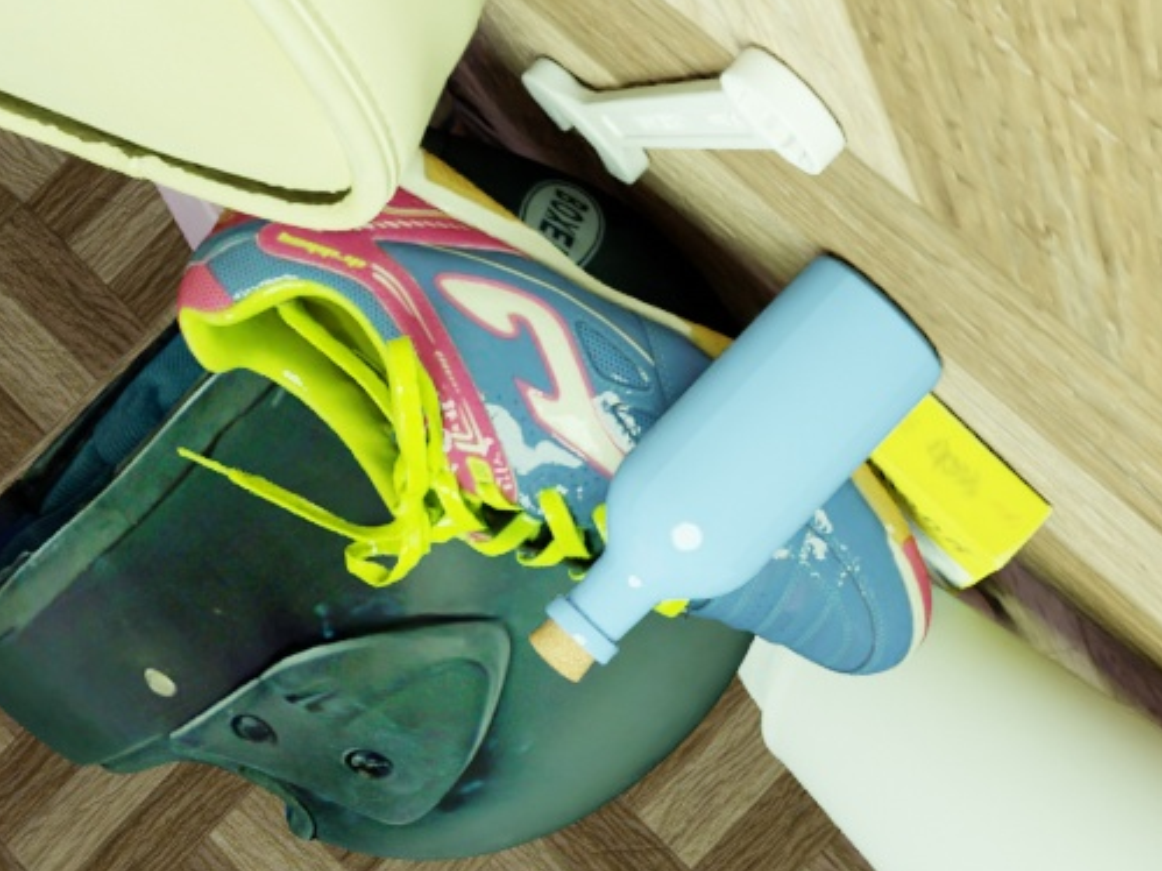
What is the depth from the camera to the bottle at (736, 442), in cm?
57.6
